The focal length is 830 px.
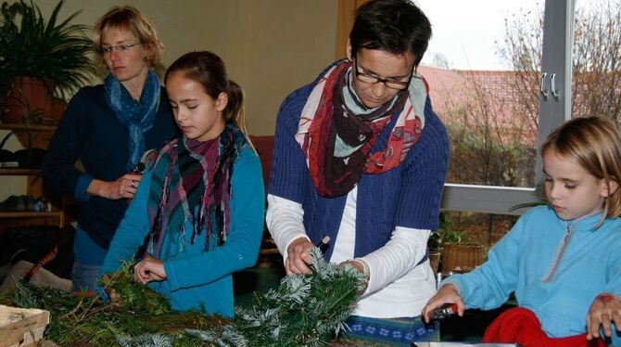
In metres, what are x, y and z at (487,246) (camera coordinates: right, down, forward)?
(1.45, 0.60, 6.79)

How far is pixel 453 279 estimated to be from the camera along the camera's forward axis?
6.99 feet

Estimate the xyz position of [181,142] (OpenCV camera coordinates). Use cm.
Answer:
(-41, -10, 266)

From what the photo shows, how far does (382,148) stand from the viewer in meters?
2.20

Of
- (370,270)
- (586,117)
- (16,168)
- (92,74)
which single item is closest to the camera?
(370,270)

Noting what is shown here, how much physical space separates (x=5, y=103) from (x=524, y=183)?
156 inches

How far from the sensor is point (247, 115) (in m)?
7.55

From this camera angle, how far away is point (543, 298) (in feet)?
6.93

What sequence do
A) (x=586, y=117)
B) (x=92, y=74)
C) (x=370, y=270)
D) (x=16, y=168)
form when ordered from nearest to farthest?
(x=370, y=270)
(x=586, y=117)
(x=16, y=168)
(x=92, y=74)

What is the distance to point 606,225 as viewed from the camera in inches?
85.9

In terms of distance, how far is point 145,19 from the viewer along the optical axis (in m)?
3.12

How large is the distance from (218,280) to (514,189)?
4.56 metres

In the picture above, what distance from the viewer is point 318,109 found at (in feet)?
7.31

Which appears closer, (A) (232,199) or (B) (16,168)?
(A) (232,199)

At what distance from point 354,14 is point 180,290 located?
38.5 inches

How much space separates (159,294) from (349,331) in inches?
20.6

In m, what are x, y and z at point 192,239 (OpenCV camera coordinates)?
(-0.36, 0.20, 2.49)

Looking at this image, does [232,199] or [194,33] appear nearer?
[232,199]

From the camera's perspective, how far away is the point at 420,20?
2.00 metres

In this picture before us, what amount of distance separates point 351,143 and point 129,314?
2.38 feet

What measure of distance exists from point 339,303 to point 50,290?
846 mm

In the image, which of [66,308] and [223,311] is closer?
[66,308]

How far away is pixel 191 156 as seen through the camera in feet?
8.55
